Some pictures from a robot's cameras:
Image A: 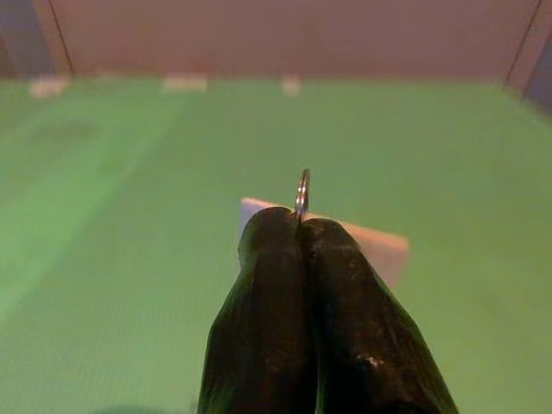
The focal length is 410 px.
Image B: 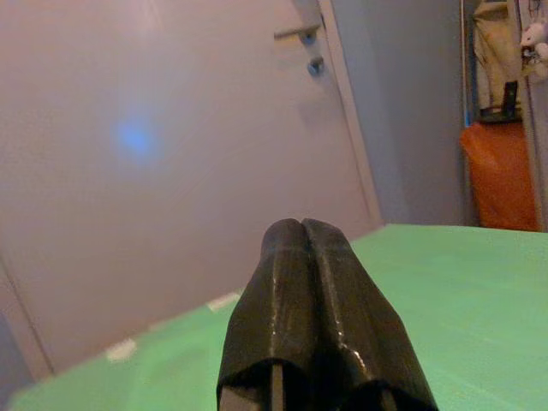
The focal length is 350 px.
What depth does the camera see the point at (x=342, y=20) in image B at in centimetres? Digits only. 93.1
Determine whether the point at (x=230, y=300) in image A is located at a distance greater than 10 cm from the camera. no
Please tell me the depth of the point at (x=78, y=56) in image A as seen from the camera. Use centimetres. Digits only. 85.4
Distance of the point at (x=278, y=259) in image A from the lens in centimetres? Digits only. 7.1
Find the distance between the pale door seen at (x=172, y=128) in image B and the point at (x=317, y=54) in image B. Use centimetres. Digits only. 43.2
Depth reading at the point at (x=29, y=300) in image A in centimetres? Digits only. 18.5
